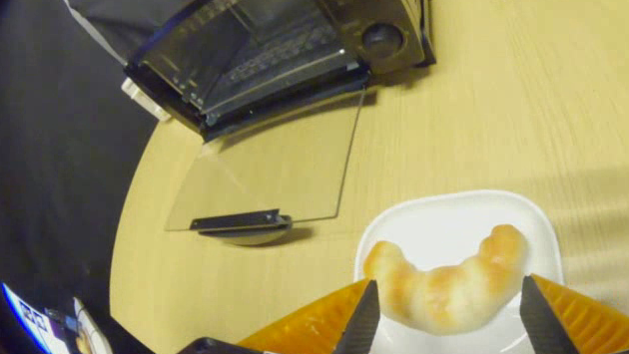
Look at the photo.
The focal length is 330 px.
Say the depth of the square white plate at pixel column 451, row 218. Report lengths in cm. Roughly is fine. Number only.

23

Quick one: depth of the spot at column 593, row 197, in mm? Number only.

160

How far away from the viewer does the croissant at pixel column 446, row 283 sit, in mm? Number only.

186

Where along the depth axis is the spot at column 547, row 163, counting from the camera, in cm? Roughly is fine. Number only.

19

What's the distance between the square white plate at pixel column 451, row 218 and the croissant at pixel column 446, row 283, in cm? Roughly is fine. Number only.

6

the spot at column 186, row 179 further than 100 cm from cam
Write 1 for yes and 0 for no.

0

